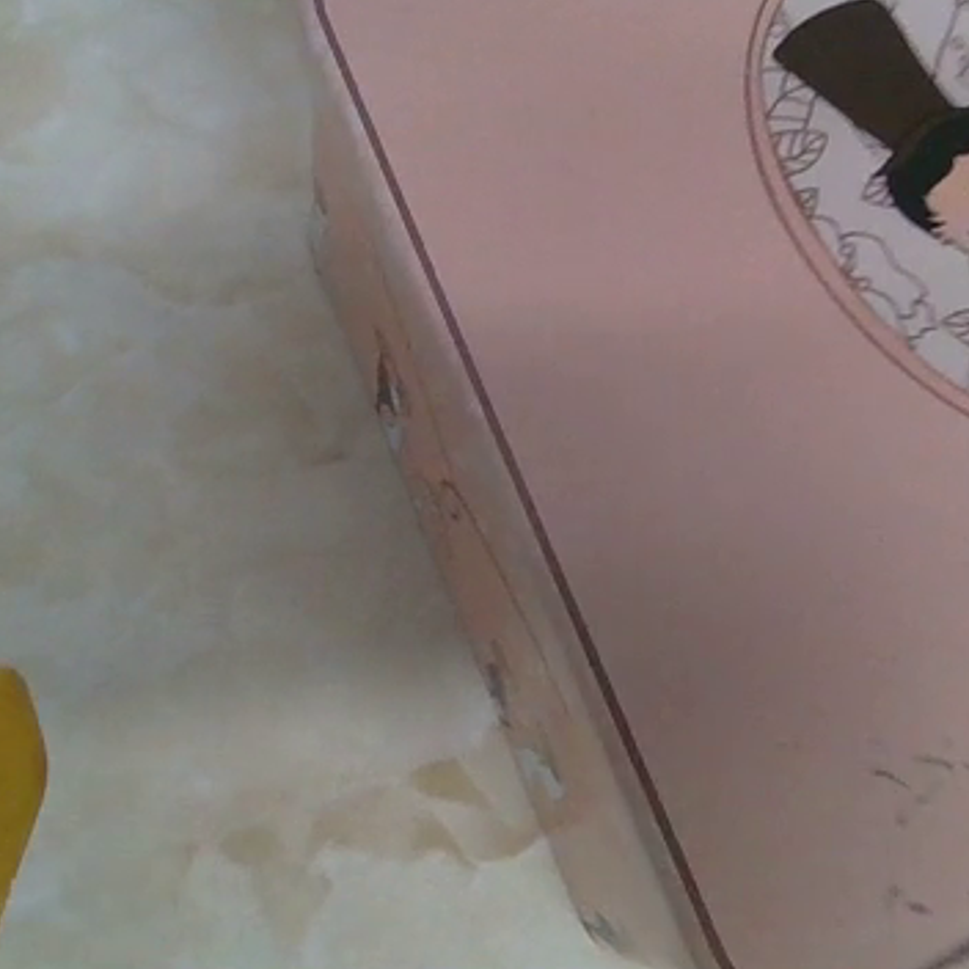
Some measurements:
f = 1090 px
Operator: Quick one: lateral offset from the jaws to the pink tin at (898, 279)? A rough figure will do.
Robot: It comes to 5 cm to the right.
